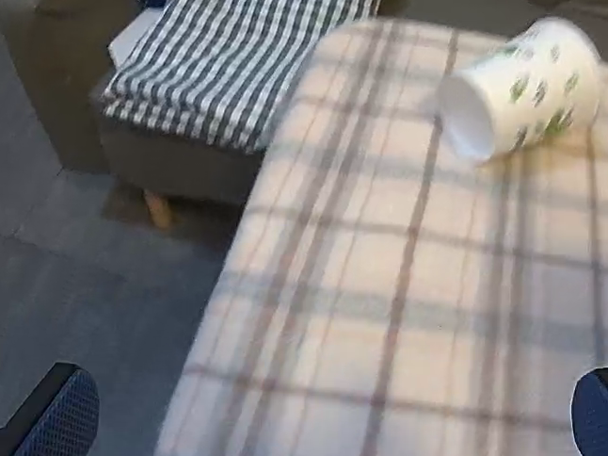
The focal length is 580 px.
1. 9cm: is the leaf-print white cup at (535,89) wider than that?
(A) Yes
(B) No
B
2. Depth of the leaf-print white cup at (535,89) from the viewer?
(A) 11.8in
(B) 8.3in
A
